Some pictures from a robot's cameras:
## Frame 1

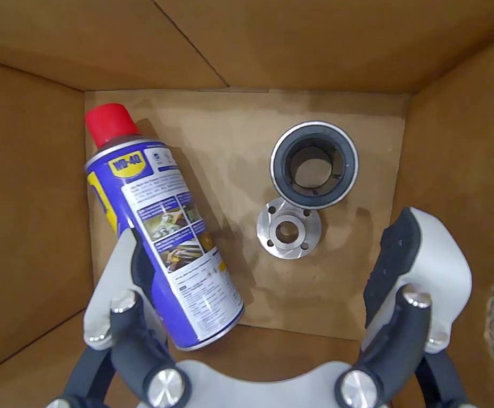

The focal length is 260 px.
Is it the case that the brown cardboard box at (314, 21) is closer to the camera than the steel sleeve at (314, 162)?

Yes

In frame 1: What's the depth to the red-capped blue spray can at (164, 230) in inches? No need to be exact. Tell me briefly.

Approximately 7 inches.

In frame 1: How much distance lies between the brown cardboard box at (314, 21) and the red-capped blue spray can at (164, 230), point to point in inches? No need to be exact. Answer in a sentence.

It's about 6 inches.

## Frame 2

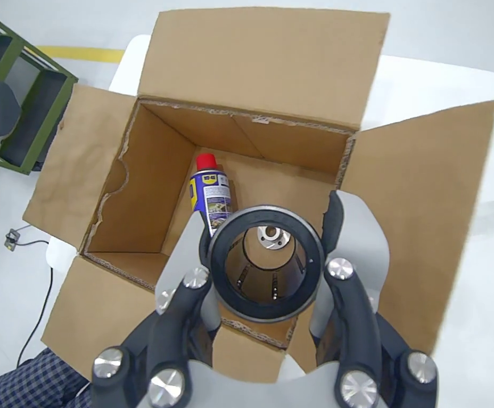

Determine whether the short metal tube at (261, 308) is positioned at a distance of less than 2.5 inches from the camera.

No

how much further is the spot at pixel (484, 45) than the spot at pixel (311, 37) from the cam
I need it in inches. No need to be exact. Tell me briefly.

Estimated 26 inches.

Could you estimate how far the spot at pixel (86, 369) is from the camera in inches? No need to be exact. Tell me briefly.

Looks like 12 inches.

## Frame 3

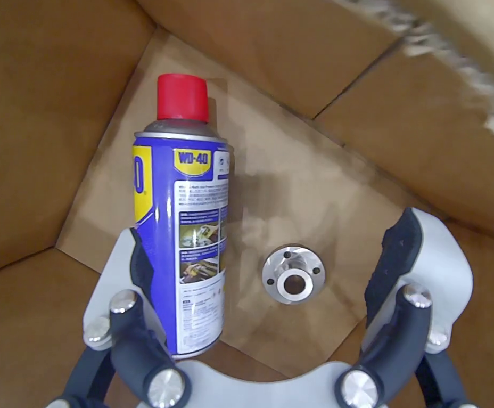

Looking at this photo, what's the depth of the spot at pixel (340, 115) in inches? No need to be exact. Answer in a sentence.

The depth is 6 inches.

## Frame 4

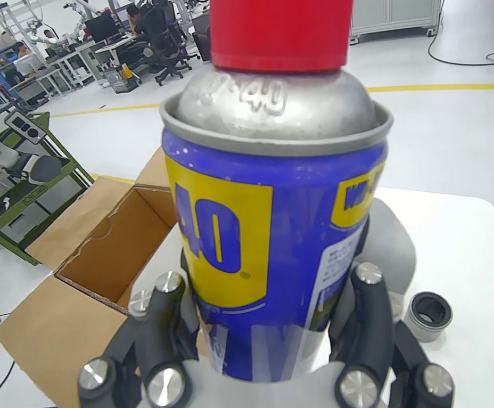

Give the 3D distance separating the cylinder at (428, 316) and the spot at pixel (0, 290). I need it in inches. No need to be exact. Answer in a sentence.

The distance is about 92 inches.

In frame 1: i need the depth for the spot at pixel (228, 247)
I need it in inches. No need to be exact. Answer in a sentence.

It's roughly 9 inches from the lens.

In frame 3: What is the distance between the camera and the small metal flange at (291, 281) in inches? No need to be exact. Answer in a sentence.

The small metal flange at (291, 281) sits about 8 inches away.

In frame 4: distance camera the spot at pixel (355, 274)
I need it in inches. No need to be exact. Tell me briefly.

Estimated at 3 inches.

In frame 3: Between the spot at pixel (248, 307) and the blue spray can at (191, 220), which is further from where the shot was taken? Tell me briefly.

the spot at pixel (248, 307)

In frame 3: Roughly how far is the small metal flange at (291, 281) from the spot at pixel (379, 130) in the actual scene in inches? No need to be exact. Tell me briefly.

Close to 5 inches.

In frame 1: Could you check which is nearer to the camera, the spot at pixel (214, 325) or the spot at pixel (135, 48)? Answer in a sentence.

The nearer one is the spot at pixel (135, 48).

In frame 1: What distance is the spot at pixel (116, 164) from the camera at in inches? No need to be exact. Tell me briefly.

Approximately 7 inches.

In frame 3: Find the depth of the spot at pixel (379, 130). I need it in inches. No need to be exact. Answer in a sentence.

The spot at pixel (379, 130) sits about 5 inches away.

